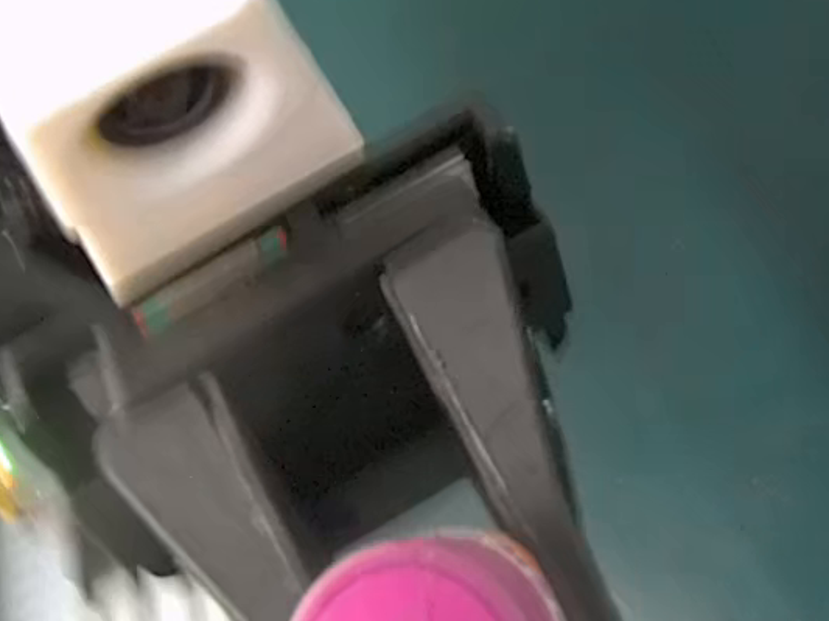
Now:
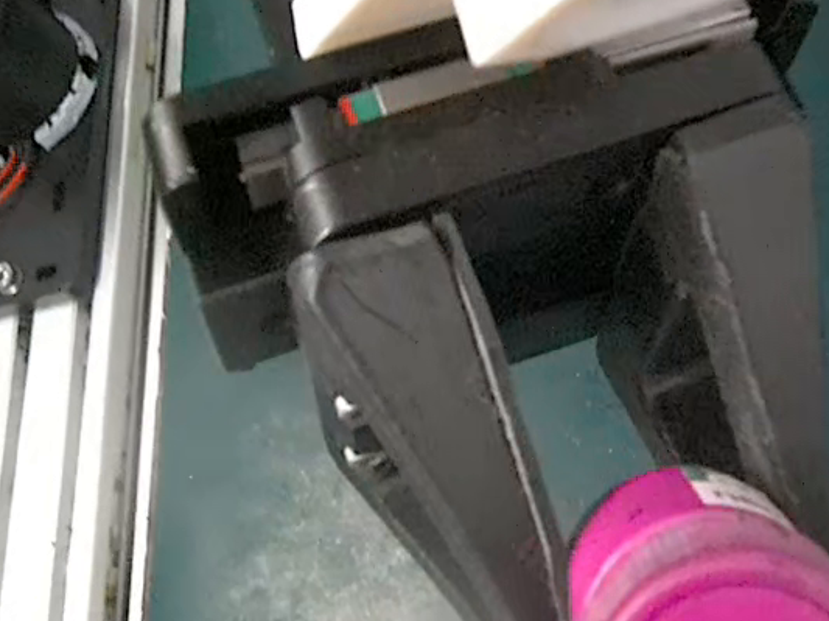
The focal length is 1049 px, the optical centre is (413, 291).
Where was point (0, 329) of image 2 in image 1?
[114, 582]
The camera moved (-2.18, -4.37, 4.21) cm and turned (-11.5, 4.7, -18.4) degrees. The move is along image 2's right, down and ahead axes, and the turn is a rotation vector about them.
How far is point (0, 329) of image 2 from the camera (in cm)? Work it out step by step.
Match in image 1: (114, 582)
Lens distortion: small, but non-square pixels can throw off triangulation
Estimated depth ~ 45.3 cm
